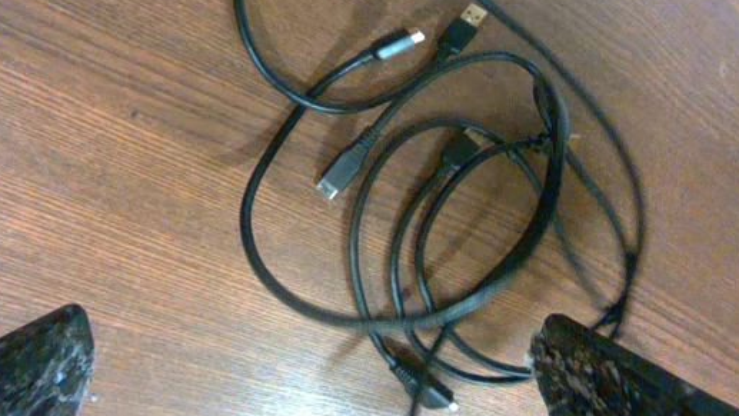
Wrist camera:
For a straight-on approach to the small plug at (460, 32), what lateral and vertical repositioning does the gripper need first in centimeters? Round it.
right by 8, up by 2

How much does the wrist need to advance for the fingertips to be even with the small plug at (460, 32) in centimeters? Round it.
22

